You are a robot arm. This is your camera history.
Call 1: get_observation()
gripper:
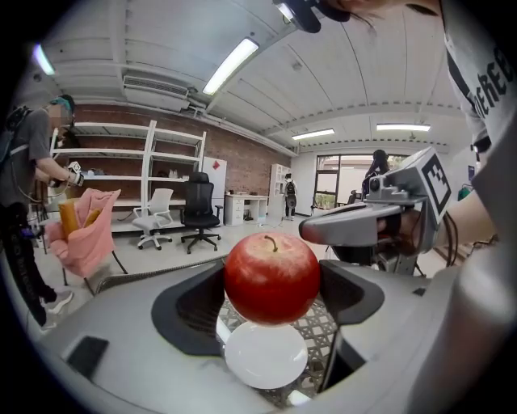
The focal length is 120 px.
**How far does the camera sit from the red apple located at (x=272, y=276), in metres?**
0.08

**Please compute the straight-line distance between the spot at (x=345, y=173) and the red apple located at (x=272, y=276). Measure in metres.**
4.44

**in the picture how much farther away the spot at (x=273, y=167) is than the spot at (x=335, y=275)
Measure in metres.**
3.71

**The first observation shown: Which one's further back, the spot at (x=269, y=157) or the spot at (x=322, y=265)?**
spot at (x=269, y=157)

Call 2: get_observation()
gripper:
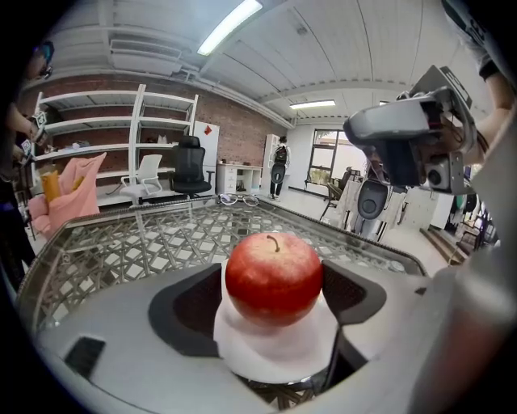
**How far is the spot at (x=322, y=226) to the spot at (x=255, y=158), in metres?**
3.49

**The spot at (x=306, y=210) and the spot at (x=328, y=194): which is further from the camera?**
spot at (x=328, y=194)

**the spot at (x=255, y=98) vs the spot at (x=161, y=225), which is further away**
spot at (x=255, y=98)

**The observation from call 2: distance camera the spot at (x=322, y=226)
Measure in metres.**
0.27

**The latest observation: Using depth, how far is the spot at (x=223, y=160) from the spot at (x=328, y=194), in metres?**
3.39

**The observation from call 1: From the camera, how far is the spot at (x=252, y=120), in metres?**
2.64

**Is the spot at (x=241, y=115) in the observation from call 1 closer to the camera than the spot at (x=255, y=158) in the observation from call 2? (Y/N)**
Y

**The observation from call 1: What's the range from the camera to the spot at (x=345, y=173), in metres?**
3.48

